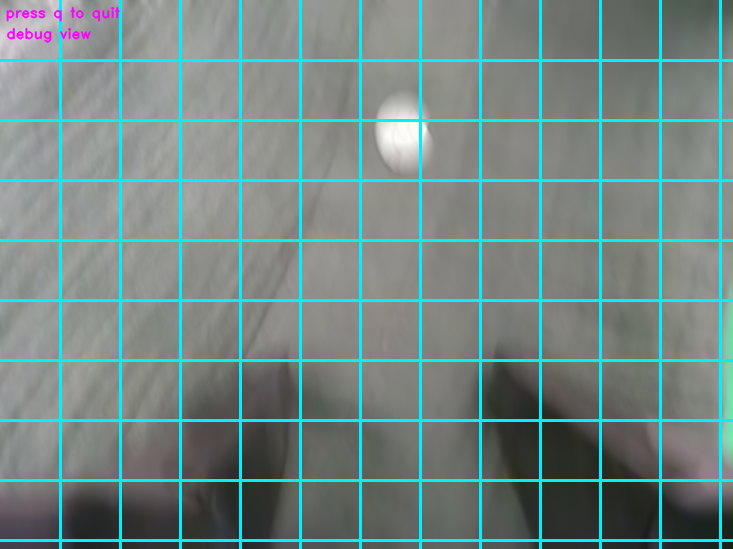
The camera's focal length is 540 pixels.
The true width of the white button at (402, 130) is 1.1 centimetres.
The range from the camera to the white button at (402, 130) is 11.6 centimetres.
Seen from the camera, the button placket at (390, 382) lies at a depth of 10.3 centimetres.
